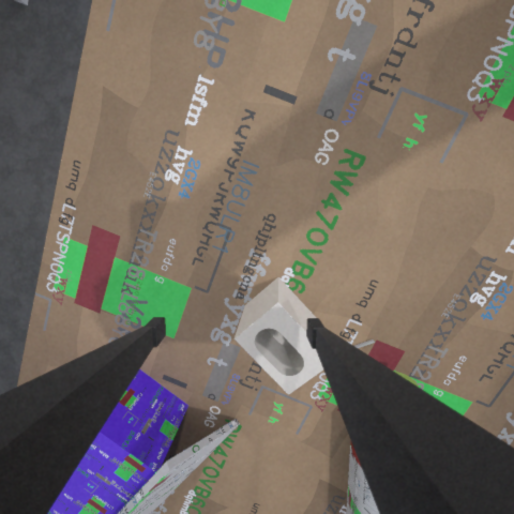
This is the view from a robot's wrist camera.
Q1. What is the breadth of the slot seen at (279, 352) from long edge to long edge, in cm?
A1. 2 cm

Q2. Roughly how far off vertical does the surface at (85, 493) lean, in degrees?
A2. 90°

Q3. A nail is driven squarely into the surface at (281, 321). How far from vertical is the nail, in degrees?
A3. 0°

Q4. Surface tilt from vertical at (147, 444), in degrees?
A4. 0°

